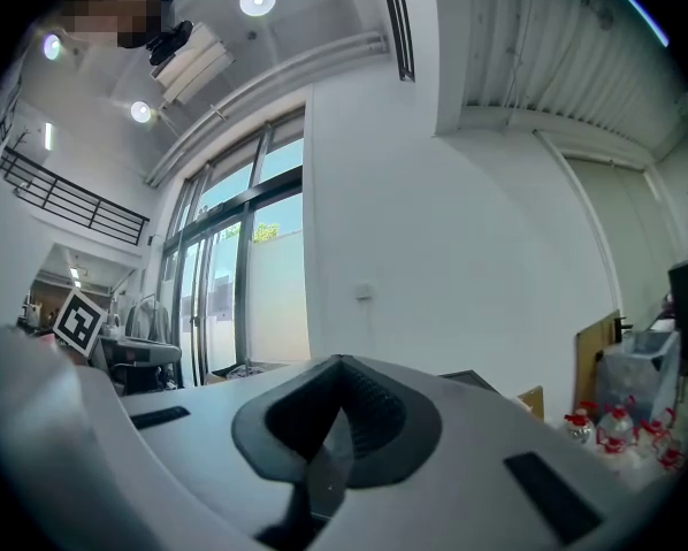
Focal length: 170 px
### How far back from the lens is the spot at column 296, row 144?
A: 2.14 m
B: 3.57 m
A

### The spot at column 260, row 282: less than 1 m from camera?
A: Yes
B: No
B

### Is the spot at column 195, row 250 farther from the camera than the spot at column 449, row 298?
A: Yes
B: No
A

